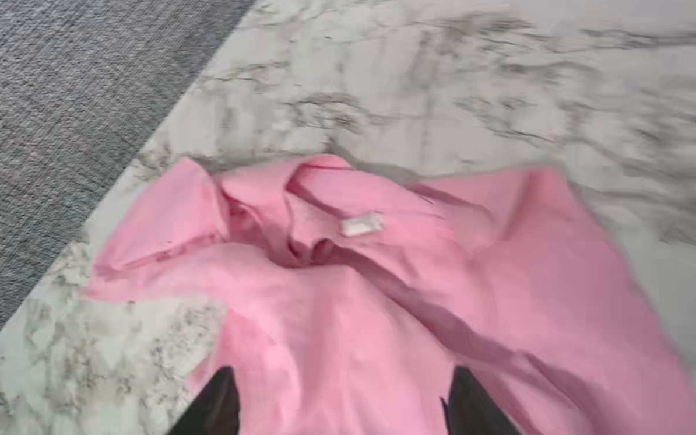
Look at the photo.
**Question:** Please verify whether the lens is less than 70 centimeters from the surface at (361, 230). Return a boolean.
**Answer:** true

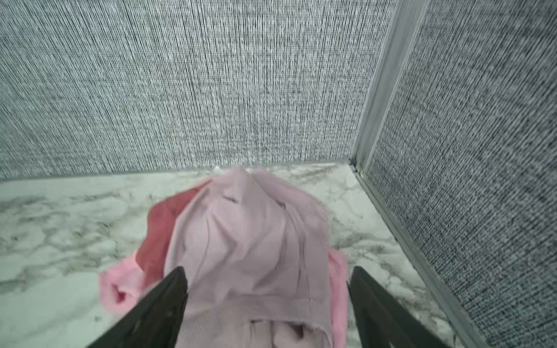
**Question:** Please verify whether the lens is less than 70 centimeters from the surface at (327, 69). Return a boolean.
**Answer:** true

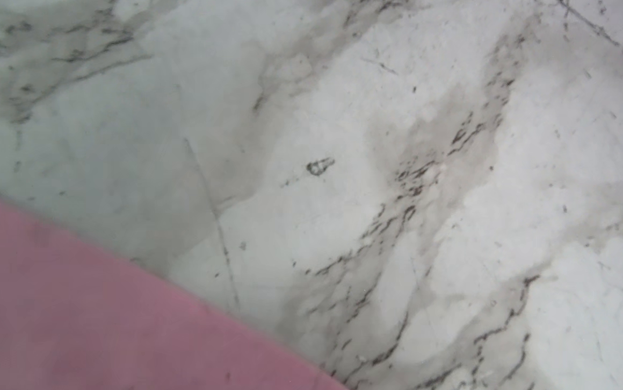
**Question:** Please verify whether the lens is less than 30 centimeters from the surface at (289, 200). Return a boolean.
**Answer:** true

